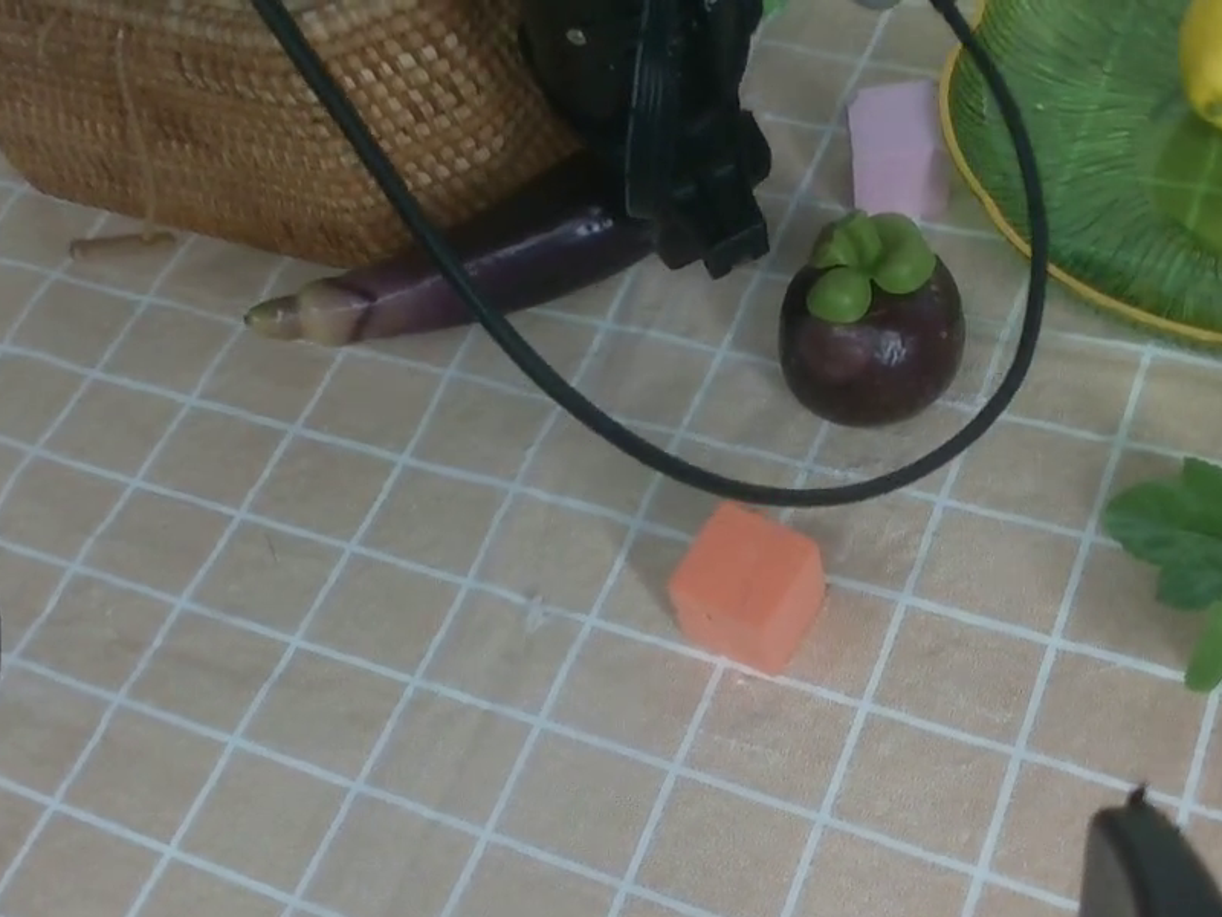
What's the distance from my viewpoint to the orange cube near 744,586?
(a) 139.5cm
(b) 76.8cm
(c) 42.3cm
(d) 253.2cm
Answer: (c) 42.3cm
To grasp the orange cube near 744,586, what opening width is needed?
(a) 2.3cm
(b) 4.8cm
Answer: (b) 4.8cm
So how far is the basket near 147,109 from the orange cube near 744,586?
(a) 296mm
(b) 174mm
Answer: (a) 296mm
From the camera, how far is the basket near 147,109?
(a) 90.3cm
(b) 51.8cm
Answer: (b) 51.8cm
